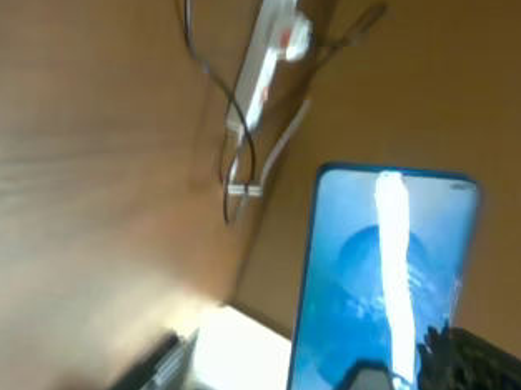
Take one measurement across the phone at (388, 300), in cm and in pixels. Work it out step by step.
Real span ≈ 7.8 cm
Endpoints: (302, 288), (454, 310)
Span in pixels = sqrt((454 - 302)^2 + (310 - 288)^2) = 154 px
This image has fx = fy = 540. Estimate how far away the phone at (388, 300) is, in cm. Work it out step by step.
Distance from the camera = focal length * real span / span in pixels = 540 * 7.8 / 154 = 27.4 cm
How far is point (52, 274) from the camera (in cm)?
43.2
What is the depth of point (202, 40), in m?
0.526
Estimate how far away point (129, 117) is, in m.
0.454
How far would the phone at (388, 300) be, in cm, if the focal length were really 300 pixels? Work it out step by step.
Distance from the camera = focal length * real span / span in pixels = 300 * 7.8 / 154 = 15.2 cm
